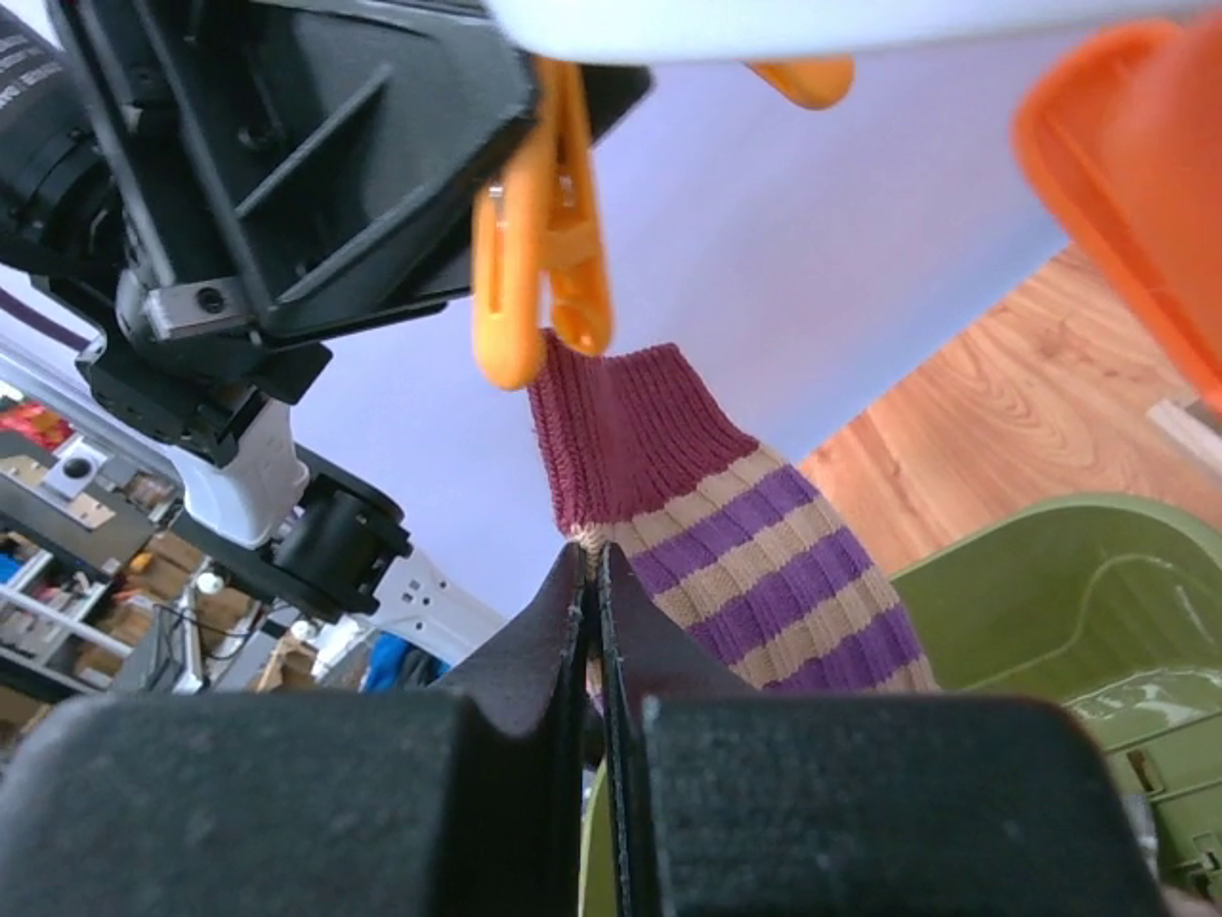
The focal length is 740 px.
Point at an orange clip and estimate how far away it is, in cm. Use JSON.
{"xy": [537, 214], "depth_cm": 12.3}
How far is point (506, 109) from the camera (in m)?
0.112
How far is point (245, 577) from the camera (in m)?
0.496
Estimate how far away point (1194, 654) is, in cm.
39.3
